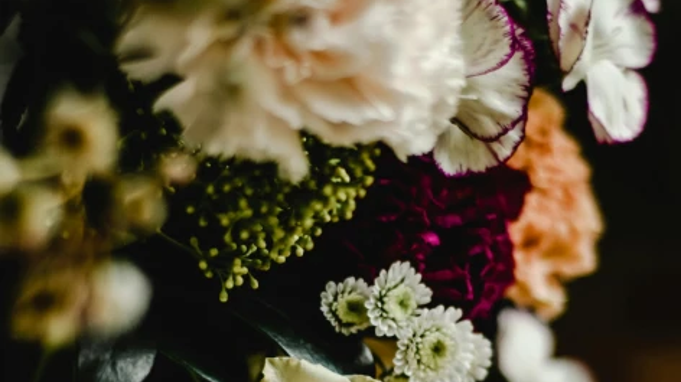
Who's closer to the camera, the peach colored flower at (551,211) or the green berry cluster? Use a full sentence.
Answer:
Depth-wise, of the peach colored flower at (551,211) and the green berry cluster, the nearer is the green berry cluster.
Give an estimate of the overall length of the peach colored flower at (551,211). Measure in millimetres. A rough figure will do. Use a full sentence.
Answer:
At full length, the peach colored flower at (551,211) measures close to 64 mm.
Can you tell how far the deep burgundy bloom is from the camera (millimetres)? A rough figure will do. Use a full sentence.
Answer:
The deep burgundy bloom lies at roughly 453 mm from the camera.
